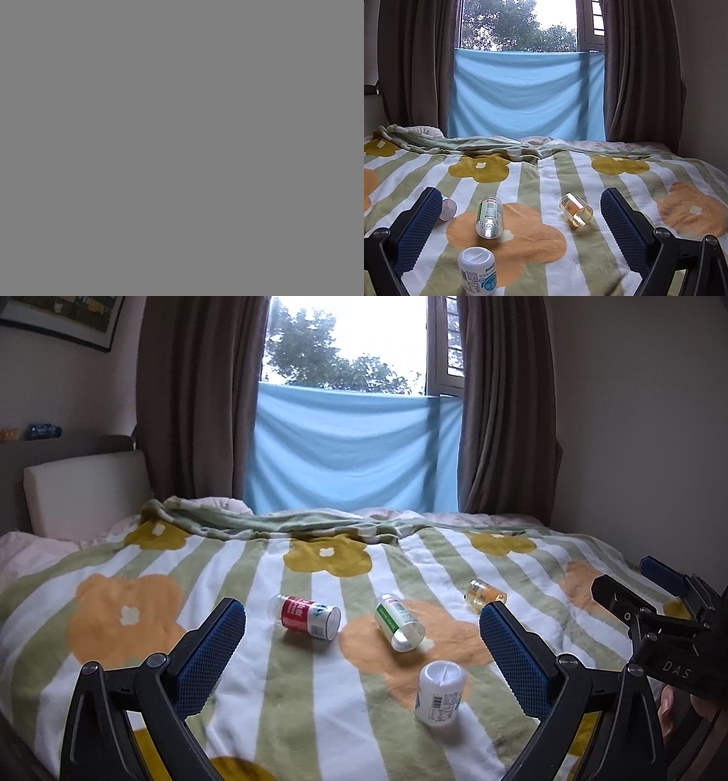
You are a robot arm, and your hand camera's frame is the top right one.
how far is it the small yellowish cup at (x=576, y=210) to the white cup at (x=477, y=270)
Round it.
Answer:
around 27 cm
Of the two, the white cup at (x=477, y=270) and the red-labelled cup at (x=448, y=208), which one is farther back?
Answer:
the red-labelled cup
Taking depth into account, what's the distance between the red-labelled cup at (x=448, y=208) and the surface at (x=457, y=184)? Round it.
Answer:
around 19 cm
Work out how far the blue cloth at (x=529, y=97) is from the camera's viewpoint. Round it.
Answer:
around 131 cm
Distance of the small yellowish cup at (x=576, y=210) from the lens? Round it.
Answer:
around 47 cm
